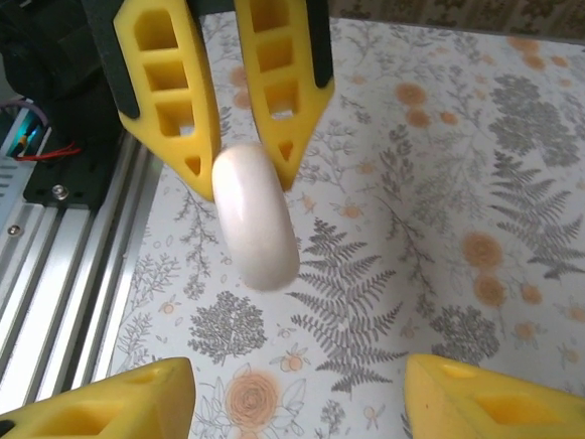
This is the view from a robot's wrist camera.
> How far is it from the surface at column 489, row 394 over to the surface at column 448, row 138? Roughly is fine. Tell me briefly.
Best guess: 43 cm.
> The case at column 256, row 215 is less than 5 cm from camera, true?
No
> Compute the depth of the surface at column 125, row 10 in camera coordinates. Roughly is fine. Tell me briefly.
The surface at column 125, row 10 sits about 10 cm away.
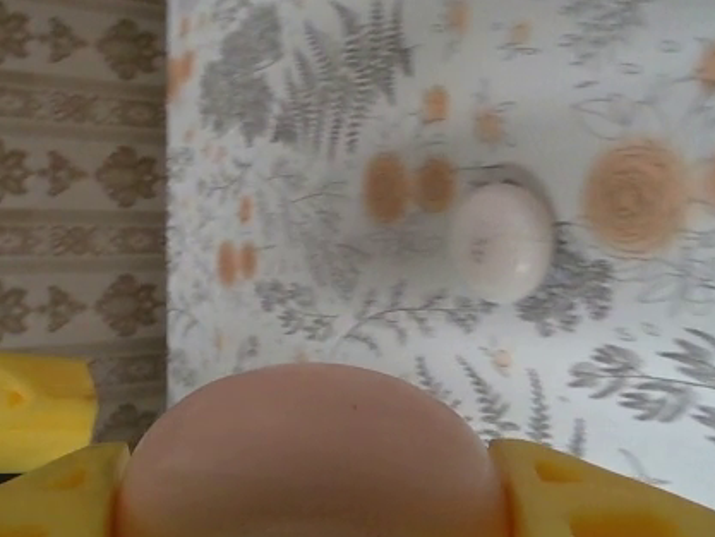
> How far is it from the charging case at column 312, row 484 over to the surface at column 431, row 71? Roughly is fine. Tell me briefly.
Best guess: 29 cm.
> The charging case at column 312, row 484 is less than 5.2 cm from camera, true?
No
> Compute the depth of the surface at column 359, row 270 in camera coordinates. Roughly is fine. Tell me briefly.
The surface at column 359, row 270 sits about 39 cm away.
